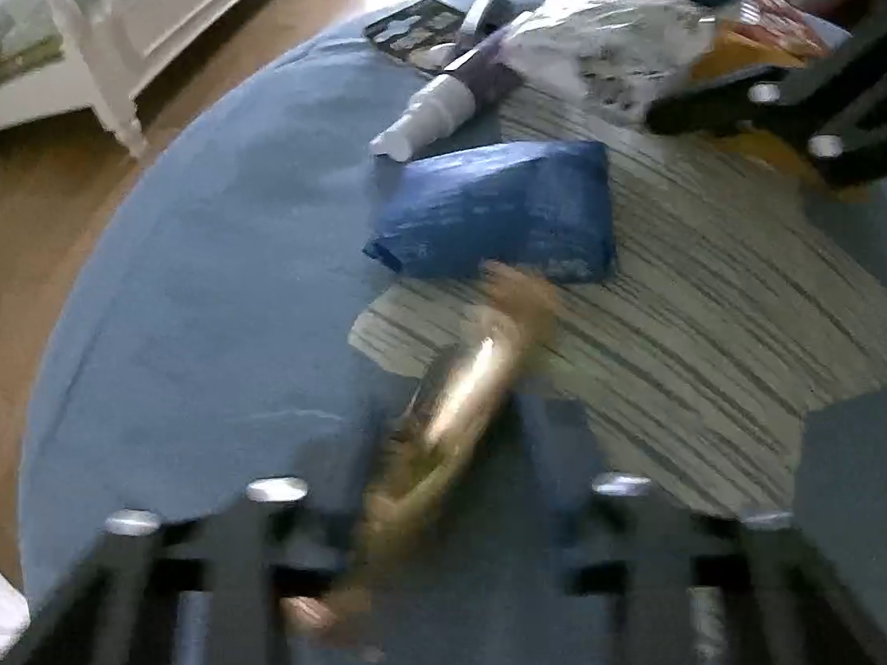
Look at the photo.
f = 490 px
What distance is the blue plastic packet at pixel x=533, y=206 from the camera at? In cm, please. 13.8 cm
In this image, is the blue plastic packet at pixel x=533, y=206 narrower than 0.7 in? nope
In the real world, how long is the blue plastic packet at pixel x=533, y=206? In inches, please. 2.8 in
